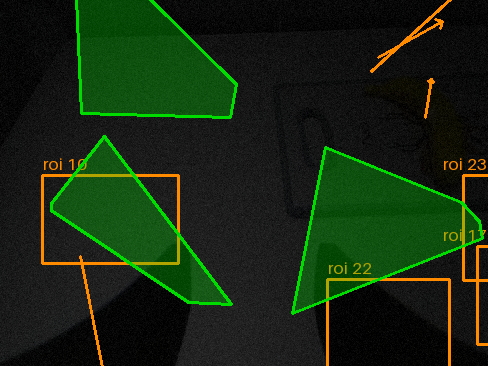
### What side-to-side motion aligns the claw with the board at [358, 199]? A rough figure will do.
0.12 m to the right

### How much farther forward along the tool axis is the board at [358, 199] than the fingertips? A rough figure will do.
0.28 m

